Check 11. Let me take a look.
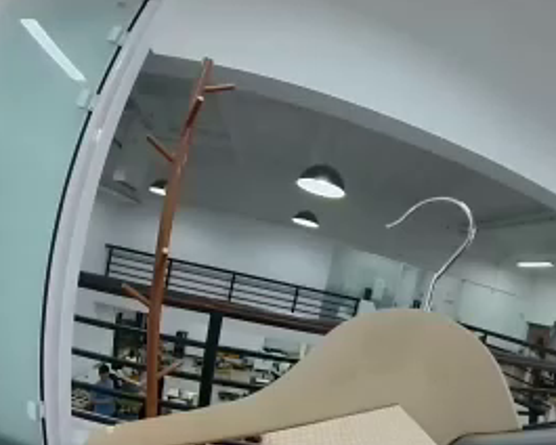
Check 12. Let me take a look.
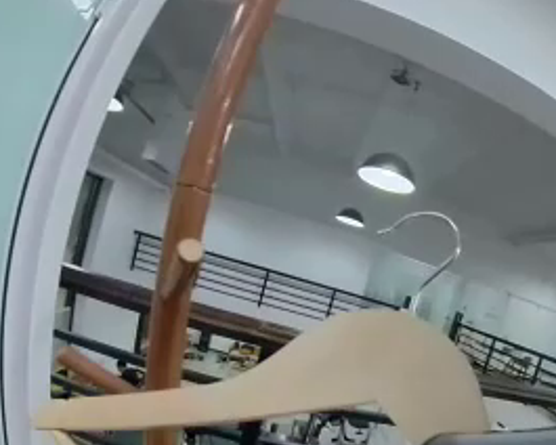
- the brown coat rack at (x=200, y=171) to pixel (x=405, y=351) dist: 0.23 meters
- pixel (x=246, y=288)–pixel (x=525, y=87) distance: 6.98 meters
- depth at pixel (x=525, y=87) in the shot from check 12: 1.06 meters
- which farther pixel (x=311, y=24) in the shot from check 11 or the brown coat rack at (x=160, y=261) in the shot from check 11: pixel (x=311, y=24) in the shot from check 11
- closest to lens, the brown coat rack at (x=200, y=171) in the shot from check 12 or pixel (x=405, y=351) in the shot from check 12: pixel (x=405, y=351) in the shot from check 12
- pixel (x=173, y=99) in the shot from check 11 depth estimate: 5.39 meters
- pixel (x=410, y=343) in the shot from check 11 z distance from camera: 0.13 meters
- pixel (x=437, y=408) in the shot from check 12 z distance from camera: 0.11 meters
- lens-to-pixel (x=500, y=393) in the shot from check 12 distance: 0.91 meters
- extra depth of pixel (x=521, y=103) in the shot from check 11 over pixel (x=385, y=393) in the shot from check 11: 1.75 meters
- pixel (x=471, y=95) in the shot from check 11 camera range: 1.86 meters
